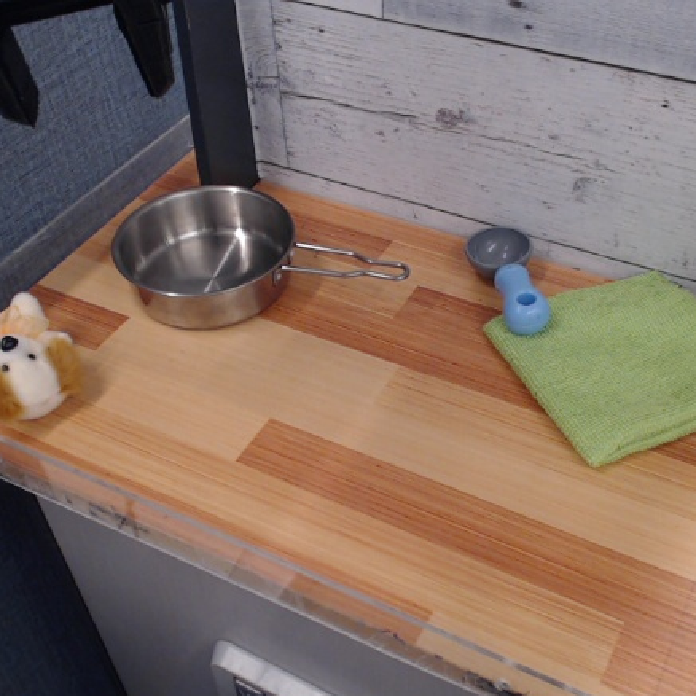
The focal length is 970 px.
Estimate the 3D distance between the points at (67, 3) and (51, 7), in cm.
0.6
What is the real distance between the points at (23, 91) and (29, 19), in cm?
3.3
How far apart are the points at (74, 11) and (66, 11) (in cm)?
0.3
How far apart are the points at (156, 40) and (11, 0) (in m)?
0.052
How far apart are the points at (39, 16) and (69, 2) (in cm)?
1.3
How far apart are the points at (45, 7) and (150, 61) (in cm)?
4.1
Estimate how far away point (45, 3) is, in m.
0.354
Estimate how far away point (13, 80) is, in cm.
37.4
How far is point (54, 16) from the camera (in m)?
0.359
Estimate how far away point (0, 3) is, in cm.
35.2
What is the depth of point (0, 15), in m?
0.355
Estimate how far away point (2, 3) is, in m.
0.352
